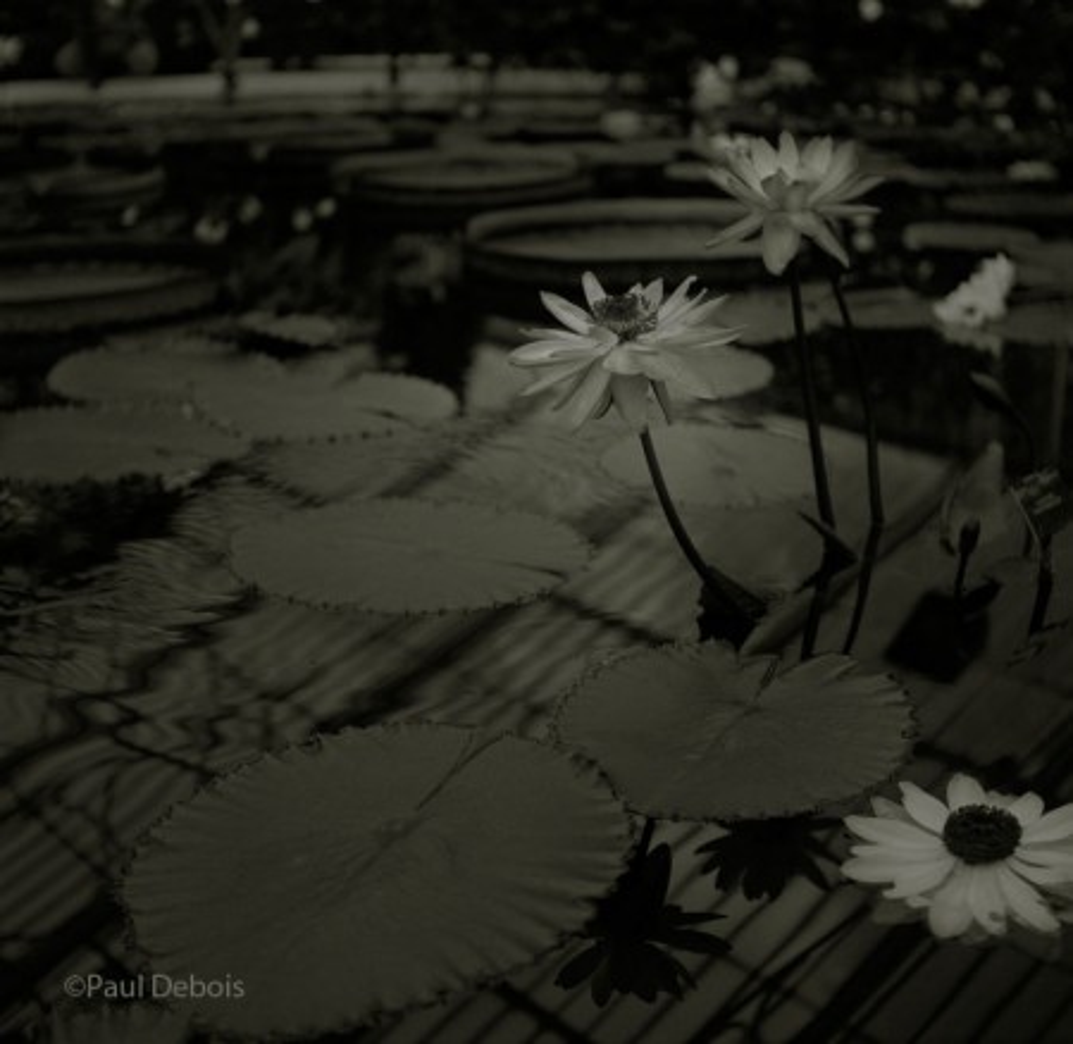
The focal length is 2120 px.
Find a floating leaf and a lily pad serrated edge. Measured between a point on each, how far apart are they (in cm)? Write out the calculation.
Floating leaf: at (735, 732), depth ≈ 157.4 cm
Lily pad serrated edge: at (416, 611), depth ≈ 182.1 cm
Offset in the image plane ≈ 26.3 cm
Depth offset = 182.1 − 157.4 = 24.7 cm
Total distance = √(offset in the image plane² + depth offset²) = √(26.3² + 24.7²) = 36.1 cm
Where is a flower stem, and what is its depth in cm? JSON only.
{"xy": [809, 404], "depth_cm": 181.3}
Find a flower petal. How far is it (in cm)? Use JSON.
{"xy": [554, 353], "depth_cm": 162.8}
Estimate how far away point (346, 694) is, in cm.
170.8
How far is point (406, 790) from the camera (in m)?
1.515
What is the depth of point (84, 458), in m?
2.211
